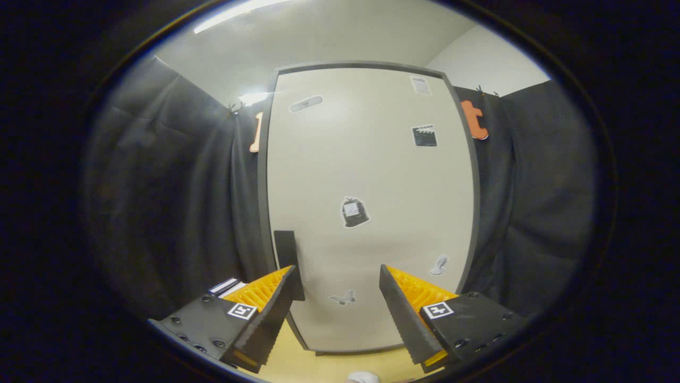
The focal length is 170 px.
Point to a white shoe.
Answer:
(364, 376)

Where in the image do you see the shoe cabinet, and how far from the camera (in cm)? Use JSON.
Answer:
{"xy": [366, 175], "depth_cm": 23.9}

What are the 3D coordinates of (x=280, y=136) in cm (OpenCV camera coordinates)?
(-9.8, -10.9, 24.2)

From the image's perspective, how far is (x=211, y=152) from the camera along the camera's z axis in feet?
2.228

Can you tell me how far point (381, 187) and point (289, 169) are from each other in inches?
5.30

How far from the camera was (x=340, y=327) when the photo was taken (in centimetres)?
24.7

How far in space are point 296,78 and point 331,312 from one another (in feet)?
1.607

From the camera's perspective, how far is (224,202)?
76.3 centimetres

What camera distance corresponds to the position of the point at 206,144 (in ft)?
2.081

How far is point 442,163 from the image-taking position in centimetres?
23.3

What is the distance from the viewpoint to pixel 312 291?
24.5cm

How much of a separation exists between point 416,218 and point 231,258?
3.040 ft

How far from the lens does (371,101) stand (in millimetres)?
235

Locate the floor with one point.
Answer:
[329, 364]

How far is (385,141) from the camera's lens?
0.236 m

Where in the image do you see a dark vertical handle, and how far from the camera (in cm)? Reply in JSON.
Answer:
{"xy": [287, 255], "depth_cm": 23.4}

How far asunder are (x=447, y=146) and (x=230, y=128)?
1092 mm

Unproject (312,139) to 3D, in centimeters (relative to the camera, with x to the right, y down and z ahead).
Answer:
(-4.7, -9.9, 24.0)
